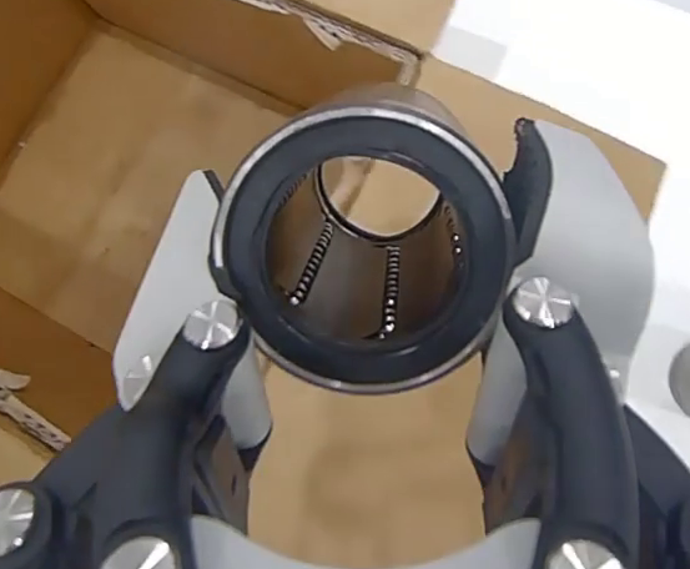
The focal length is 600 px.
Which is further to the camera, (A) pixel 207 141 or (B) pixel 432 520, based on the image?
(A) pixel 207 141

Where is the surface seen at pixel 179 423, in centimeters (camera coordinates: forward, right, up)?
(8.3, -2.2, -1.8)

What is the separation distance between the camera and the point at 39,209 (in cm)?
45.4

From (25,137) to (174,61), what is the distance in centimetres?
12.9

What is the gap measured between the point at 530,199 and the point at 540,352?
0.090 ft

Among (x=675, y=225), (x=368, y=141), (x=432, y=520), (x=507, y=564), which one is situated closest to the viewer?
(x=507, y=564)

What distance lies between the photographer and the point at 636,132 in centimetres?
40.7

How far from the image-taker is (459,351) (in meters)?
0.10

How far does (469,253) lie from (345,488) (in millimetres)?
185

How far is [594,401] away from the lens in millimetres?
78

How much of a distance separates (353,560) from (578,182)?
8.01 inches

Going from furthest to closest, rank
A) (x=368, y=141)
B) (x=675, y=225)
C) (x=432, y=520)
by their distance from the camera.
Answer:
(x=675, y=225) > (x=432, y=520) > (x=368, y=141)

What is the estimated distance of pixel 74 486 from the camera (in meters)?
0.09

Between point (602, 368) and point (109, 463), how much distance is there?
0.07 metres

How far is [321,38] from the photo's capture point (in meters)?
0.29

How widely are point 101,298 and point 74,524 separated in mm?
382

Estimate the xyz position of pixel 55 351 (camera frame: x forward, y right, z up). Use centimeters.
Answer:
(38.4, -17.8, -3.9)

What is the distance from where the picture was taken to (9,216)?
0.46 metres

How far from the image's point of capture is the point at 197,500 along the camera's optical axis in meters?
0.08

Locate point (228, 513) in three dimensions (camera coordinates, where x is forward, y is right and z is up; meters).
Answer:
(0.090, -0.016, -0.031)

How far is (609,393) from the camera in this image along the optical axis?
7.9 cm

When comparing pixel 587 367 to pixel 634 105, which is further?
pixel 634 105
